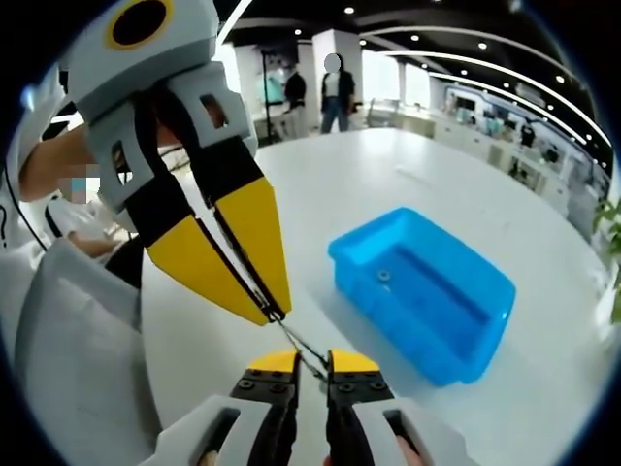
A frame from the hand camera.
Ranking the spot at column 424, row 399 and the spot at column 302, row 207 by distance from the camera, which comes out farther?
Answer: The spot at column 302, row 207.
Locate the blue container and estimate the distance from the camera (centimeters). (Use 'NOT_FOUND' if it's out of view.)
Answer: column 392, row 315, 16.2cm
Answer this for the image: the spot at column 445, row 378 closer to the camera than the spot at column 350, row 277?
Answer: Yes.
